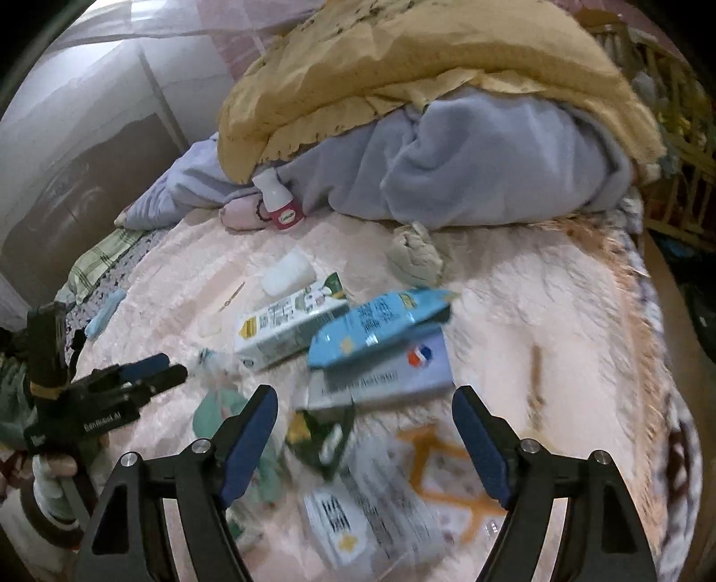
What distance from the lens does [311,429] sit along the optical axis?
0.18 meters

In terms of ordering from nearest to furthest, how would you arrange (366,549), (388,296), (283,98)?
(366,549) < (388,296) < (283,98)

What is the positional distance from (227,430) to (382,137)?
0.30 meters

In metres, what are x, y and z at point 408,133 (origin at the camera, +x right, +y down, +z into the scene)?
(0.048, -0.184, 0.229)

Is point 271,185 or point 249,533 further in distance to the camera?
point 271,185

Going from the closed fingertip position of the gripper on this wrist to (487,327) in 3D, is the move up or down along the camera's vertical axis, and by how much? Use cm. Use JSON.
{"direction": "up", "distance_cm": 2.8}

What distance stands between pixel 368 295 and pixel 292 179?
236 millimetres

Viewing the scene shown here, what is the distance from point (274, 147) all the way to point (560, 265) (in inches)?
16.52

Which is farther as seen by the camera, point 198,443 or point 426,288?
point 426,288

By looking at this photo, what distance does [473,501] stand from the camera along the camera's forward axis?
4.49 inches

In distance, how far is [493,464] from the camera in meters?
0.07

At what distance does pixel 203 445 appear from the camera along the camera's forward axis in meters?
0.07

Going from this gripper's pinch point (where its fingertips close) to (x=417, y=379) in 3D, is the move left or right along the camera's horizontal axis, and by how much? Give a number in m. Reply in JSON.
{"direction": "right", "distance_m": 0.037}

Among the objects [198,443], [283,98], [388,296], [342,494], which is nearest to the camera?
[198,443]

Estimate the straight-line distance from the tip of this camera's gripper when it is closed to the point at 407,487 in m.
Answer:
0.06

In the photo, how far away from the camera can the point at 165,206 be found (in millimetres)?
741

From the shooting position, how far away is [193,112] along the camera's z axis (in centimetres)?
125.1

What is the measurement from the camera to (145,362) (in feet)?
0.73

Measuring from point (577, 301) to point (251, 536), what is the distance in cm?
31.4

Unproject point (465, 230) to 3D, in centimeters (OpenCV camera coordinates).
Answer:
(11.5, -9.5, 27.7)

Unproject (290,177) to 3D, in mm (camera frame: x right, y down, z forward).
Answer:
(-105, -212, 370)

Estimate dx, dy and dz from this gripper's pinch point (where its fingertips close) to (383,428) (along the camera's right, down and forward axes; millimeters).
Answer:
(16, 43, 59)

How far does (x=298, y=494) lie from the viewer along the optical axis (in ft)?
0.55

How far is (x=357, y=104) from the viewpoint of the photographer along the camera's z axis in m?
0.26

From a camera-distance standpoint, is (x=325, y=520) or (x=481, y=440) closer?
(x=481, y=440)

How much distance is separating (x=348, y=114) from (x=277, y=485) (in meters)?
0.38

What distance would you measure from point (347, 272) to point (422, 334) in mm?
145
